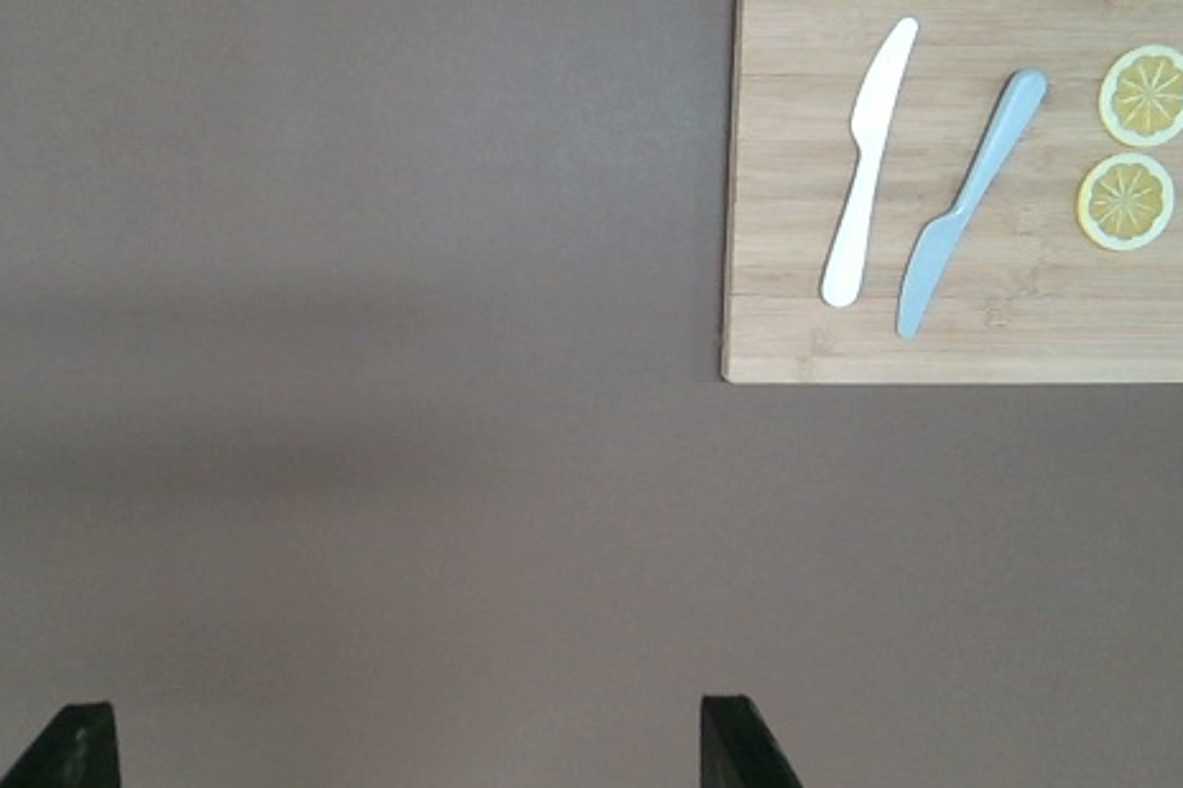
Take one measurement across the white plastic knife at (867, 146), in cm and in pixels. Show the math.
Actual size ≈ 16.7 cm
Opposite edges: (833, 303), (895, 24)
Apparent size = sqrt((895 - 833)^2 + (303 - 24)^2) = 286 px
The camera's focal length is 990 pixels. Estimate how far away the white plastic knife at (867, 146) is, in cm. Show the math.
Depth = focal length * actual size / apparent size = 990 * 16.7 / 286 = 57.8 cm
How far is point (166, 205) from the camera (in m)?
0.604
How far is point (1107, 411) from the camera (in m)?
0.629
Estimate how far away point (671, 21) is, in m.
0.589
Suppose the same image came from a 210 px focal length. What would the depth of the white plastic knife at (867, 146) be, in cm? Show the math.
Depth = focal length * actual size / apparent size = 210 * 16.7 / 286 = 12.3 cm
